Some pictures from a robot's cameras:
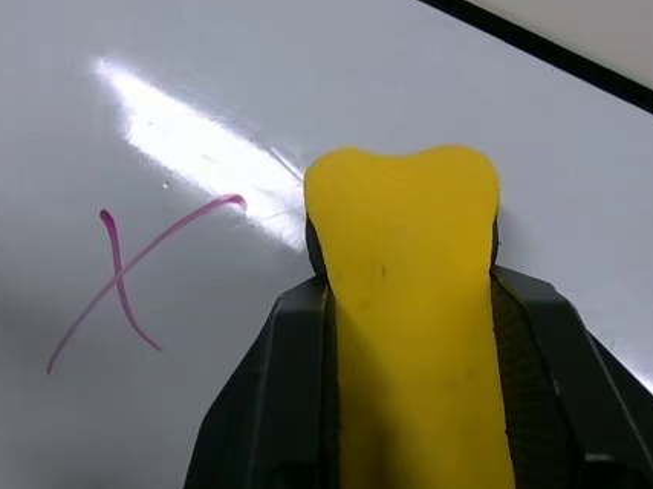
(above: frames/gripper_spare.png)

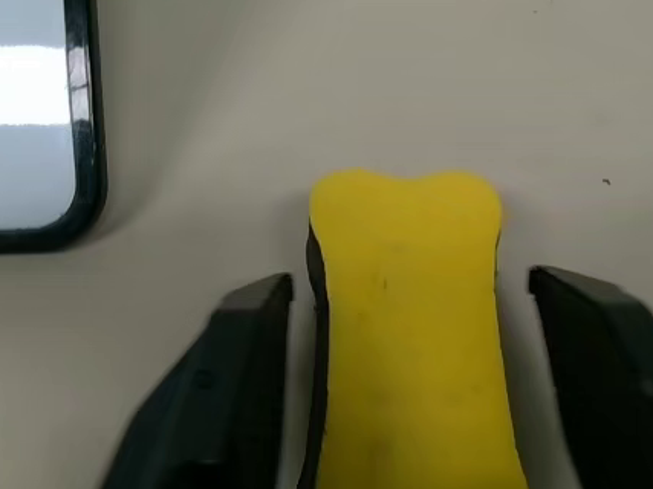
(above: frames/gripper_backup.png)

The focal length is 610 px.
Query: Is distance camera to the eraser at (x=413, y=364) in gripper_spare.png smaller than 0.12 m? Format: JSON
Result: {"answer": true}
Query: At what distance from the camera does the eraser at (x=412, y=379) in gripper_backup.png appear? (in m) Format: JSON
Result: {"answer_m": 0.091}
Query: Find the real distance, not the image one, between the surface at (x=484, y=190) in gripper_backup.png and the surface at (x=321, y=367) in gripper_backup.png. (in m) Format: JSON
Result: {"answer_m": 0.042}
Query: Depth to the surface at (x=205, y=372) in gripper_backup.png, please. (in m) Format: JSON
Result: {"answer_m": 0.072}
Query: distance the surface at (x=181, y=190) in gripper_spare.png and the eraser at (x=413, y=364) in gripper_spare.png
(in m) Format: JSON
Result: {"answer_m": 0.075}
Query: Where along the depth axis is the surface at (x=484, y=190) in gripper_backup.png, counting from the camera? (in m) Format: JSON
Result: {"answer_m": 0.107}
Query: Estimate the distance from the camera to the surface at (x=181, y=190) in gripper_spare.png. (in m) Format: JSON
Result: {"answer_m": 0.140}
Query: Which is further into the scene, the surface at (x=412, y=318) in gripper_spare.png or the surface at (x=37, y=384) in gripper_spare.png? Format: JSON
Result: {"answer": "surface at (x=37, y=384) in gripper_spare.png"}
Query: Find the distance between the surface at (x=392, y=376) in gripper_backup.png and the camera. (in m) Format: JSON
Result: {"answer_m": 0.091}
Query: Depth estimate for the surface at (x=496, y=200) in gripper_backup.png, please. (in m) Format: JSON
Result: {"answer_m": 0.107}
